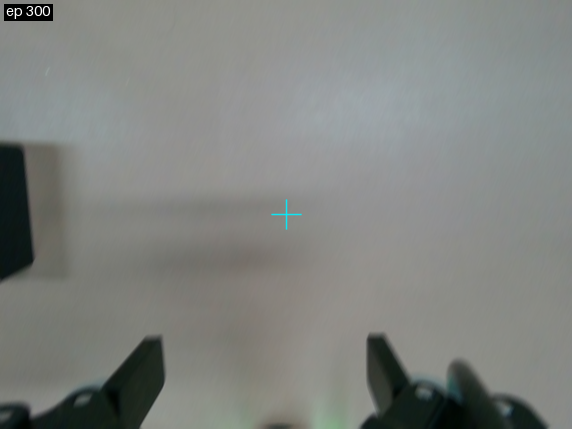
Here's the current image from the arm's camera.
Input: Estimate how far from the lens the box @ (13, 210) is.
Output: About 0.587 metres
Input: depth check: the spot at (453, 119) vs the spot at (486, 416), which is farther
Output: The spot at (453, 119)
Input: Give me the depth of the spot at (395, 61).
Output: About 0.554 metres
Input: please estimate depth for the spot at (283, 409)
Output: About 0.693 metres
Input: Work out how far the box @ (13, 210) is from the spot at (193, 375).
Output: About 0.445 metres
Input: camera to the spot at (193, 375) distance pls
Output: About 0.689 metres
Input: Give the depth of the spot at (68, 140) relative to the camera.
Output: About 0.610 metres
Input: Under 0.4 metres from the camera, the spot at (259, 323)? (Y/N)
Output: N
